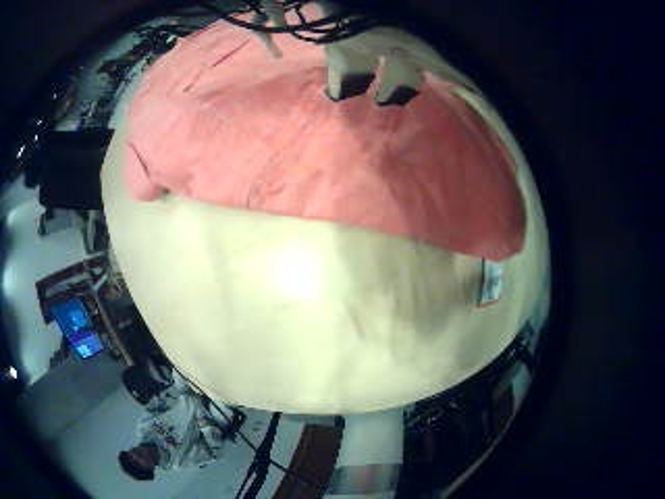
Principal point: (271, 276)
The camera is separated from the spot at (352, 389) by 13.7 cm.
From the lens, the spot at (291, 254) is about 11.7 cm away.
A straight line from the spot at (152, 254) to the spot at (248, 260) would be 17.5 cm long.
Between the spot at (198, 208) and the spot at (152, 254), the one closer to the camera is the spot at (198, 208).
The segment joining the spot at (360, 277) and the spot at (291, 254) has a length of 5.3 cm.
